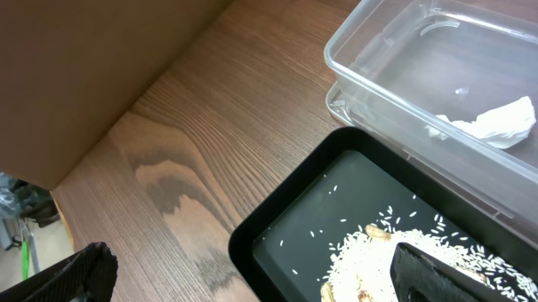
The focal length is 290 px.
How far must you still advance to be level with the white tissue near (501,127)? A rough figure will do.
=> about 16 cm
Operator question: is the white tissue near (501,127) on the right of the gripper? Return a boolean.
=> true
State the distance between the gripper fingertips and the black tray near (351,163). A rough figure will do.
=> about 25 cm
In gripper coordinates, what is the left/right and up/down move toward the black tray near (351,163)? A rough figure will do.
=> right: 11 cm; down: 8 cm
